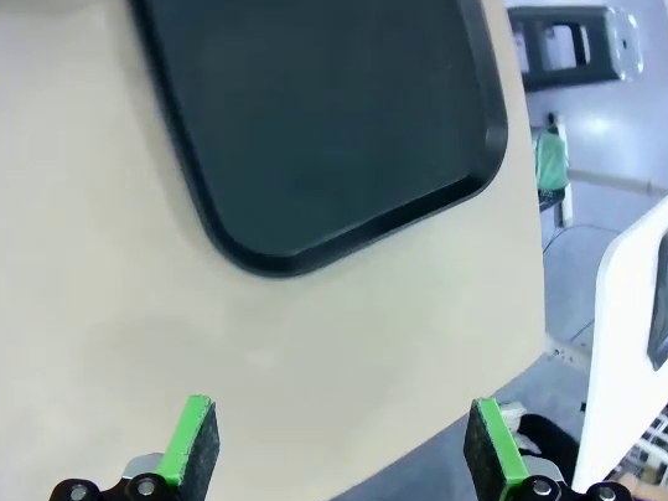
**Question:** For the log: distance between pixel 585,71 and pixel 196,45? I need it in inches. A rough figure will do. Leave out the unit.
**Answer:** 59

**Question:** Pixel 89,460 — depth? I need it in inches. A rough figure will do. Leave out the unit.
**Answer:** 11

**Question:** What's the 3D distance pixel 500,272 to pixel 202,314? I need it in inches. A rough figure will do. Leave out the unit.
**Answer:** 11

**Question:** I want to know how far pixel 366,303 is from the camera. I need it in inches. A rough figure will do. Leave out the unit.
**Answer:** 14

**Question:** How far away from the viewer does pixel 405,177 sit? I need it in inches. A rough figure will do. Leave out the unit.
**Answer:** 13

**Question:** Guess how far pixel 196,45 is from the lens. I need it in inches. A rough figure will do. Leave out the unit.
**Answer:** 10

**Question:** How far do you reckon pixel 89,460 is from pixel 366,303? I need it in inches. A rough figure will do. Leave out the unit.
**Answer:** 10

